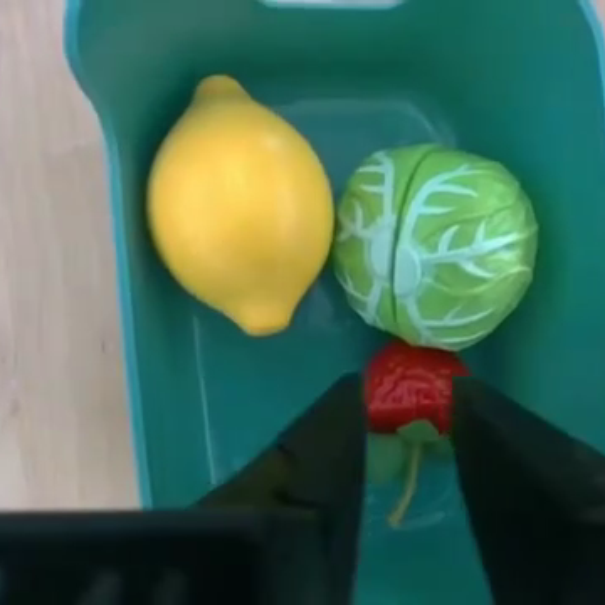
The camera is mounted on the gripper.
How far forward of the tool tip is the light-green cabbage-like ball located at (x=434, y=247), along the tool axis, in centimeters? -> 1.7 cm.
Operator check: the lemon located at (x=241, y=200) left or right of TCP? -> Left.
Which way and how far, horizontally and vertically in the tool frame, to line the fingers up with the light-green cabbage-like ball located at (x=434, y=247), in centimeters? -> 0.5 cm right, 2.8 cm up.
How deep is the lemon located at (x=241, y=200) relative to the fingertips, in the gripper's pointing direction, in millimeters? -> 11 mm.
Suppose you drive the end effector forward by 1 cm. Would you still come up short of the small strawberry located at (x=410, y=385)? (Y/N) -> Y.
